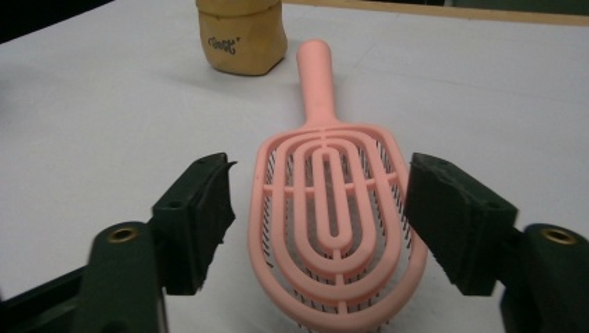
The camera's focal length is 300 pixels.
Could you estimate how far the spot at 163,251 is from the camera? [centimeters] 6.9 cm
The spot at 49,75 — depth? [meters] 0.343 m
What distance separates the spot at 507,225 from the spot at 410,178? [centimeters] 3.2 cm
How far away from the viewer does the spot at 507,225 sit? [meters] 0.068 m
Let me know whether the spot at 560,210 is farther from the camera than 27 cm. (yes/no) no
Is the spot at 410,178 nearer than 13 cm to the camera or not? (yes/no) yes
